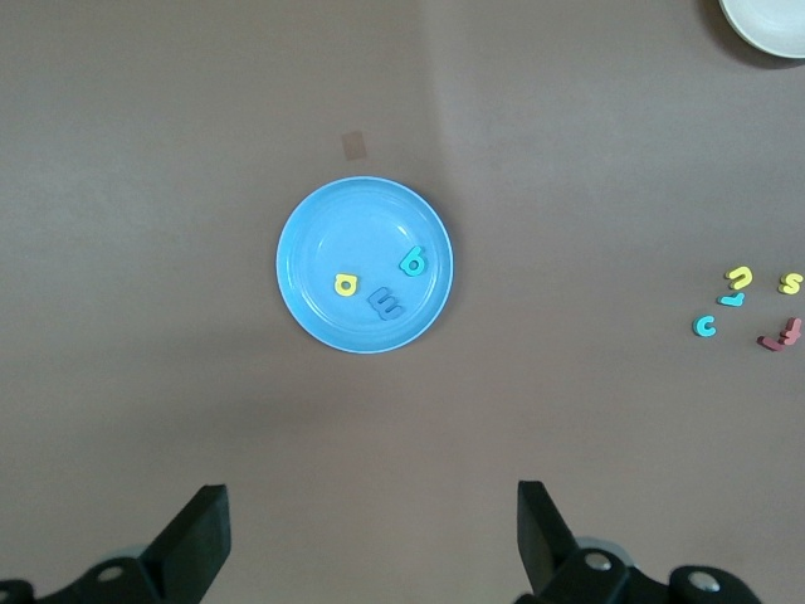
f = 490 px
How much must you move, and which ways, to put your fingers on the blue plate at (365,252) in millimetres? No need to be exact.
Left: 38 mm; up: 90 mm; forward: 407 mm.

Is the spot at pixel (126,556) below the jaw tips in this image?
Yes.

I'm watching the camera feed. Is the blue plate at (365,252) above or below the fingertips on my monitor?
Above.

